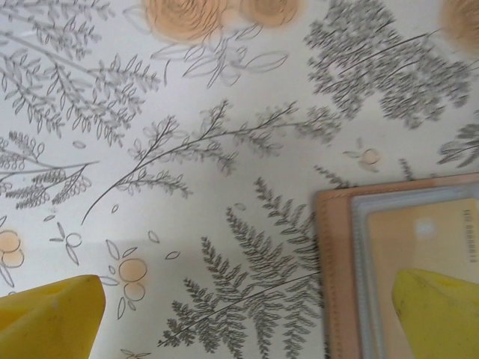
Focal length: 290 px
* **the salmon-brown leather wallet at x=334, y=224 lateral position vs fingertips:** right by 4.1 cm
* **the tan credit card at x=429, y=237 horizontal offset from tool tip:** right by 8.6 cm
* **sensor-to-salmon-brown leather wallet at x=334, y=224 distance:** 13.5 cm
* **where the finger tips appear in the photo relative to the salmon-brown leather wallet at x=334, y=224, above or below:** below
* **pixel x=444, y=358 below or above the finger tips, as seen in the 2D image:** below
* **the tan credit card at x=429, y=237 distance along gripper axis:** 4.1 cm
